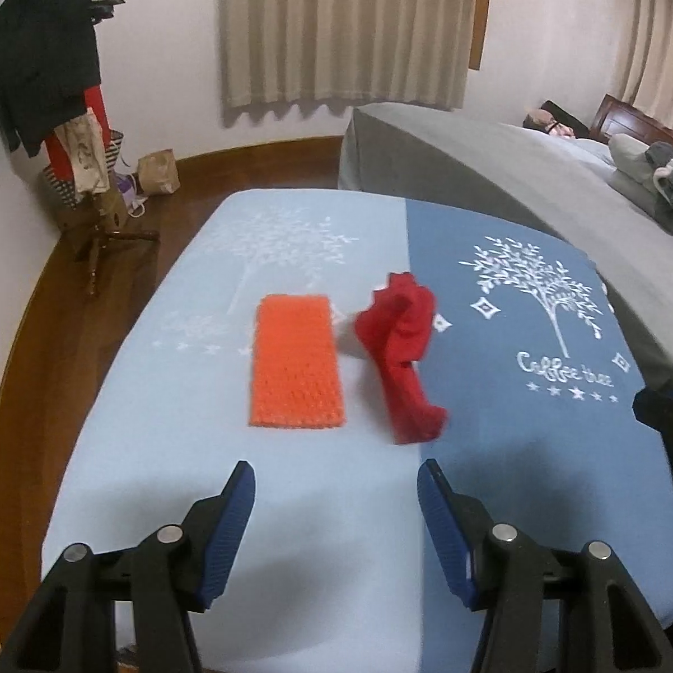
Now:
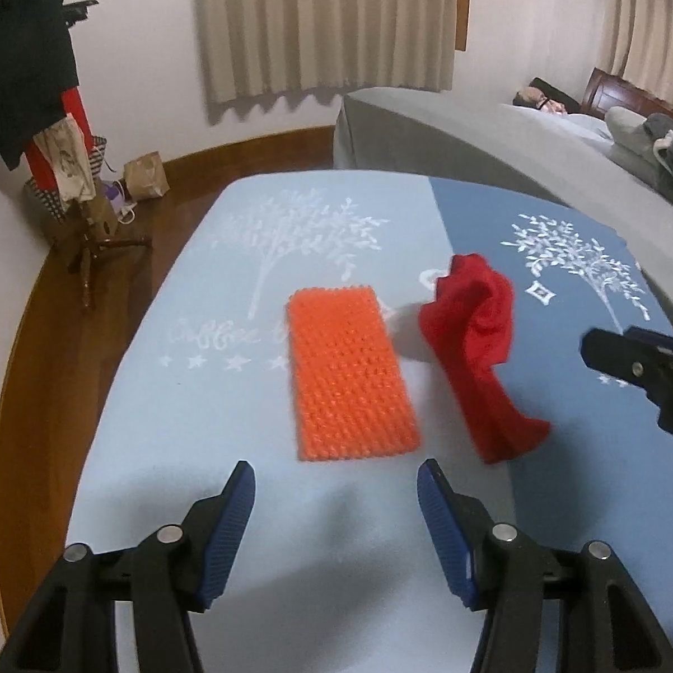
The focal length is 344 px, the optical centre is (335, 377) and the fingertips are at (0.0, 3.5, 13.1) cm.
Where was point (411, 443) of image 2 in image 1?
[335, 419]
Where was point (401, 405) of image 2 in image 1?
[333, 389]
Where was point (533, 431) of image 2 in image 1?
[433, 416]
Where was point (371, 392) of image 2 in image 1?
[310, 378]
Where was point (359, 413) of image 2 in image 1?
[299, 393]
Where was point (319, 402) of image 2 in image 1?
[269, 383]
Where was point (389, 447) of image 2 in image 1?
[317, 421]
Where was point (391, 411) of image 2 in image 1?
[323, 394]
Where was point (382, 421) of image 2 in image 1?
[315, 400]
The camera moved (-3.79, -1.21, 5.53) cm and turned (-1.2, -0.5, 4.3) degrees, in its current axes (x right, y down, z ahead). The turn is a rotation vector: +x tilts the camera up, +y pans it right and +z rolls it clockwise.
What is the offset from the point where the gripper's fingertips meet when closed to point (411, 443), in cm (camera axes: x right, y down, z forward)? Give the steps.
Match in image 1: (335, 419)
Lens distortion: small
With the camera's turn undone = (335, 419) rotated by (1.2, 0.5, -4.3) degrees = (341, 411)
Shift in x = 341 − 411 = -70 px
Pixels from centre = 341 − 335 = 6 px
Depth = (focal length × move right − pixels from centre × move ahead) / shift = (344 × (-3.79) − 6 × 5.53) / (-70) = (-1303.76 − 33.18) / (-70) = -1336.94 / (-70) = 19.1 cm
Right of the camera = (x − centre x) × depth / focal length = (411 − 335) × 19.1 / 344 = 4.2 cm
Down from the camera = (y − centre y) × depth / focal length = (443 − 377) × 19.1 / 344 = 3.7 cm
From the fingertips = (right, down, depth) − fingertips = (4.2, 3.7, 19.1) − (0.0, 3.5, 13.1) = (4.2, 0.2, 6.0) cm
Would the fingertips close on that exact spot? no
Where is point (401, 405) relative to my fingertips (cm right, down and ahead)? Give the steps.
Match in image 1: (333, 389)
Lens distortion: small
With the camera's turn undone = (333, 389) rotated by (1.2, 0.5, -4.3) degrees = (337, 382)
Shift in x = 337 − 401 = -64 px
Pixels from centre = 337 − 335 = 2 px
Depth = (focal length × move right − pixels from centre × move ahead) / shift = (344 × (-3.79) − 2 × 5.53) / (-64) = (-1303.76 − 11.06) / (-64) = -1314.82 / (-64) = 20.5 cm
Right of the camera = (x − centre x) × depth / focal length = (401 − 335) × 20.5 / 344 = 3.9 cm
Down from the camera = (y − centre y) × depth / focal length = (405 − 377) × 20.5 / 344 = 1.7 cm
From the fingertips = (right, down, depth) − fingertips = (3.9, 1.7, 20.5) − (0.0, 3.5, 13.1) = (3.9, -1.8, 7.4) cm
Would the fingertips close on that exact spot? no
